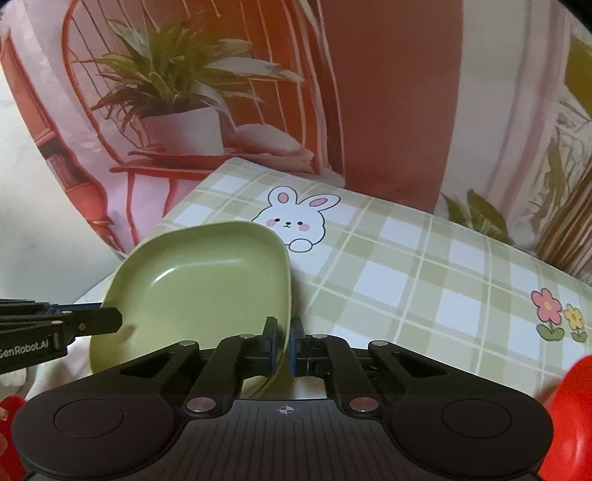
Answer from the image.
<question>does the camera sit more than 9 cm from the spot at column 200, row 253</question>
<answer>Yes.</answer>
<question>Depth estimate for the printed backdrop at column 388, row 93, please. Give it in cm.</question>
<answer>20.1</answer>
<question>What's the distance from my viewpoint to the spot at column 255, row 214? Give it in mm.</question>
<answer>280</answer>
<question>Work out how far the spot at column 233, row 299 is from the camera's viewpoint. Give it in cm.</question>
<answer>19.2</answer>
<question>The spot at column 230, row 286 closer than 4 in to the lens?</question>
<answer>No.</answer>
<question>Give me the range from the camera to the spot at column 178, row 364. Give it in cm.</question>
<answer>7.1</answer>
